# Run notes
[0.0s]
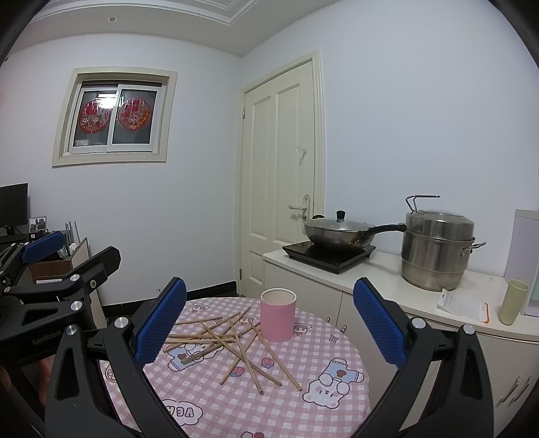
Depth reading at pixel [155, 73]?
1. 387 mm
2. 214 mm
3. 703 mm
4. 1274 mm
4

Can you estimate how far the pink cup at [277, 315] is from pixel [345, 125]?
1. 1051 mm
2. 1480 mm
1

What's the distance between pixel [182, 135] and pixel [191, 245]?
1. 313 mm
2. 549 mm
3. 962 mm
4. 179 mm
3

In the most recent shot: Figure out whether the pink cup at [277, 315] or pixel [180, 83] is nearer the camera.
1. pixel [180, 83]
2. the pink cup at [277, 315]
2

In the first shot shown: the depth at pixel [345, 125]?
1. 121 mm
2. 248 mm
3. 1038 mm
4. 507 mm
3

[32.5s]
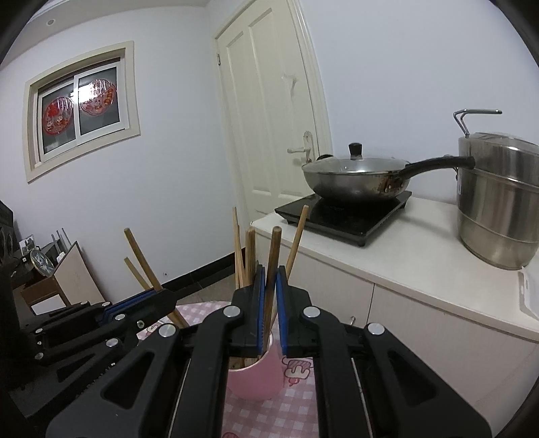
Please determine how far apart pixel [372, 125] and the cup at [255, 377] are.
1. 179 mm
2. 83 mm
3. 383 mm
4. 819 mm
4

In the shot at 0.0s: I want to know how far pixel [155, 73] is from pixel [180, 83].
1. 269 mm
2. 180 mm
1

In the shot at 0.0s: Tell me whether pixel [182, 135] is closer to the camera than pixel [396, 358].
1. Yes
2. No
2

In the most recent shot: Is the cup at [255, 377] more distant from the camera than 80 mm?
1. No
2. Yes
2

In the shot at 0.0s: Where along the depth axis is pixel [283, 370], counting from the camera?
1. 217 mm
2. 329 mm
2

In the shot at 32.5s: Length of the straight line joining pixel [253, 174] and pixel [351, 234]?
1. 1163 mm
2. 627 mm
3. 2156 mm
1

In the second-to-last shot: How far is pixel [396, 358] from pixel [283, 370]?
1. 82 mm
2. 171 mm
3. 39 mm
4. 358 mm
4

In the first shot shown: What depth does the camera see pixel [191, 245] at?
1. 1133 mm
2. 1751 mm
2

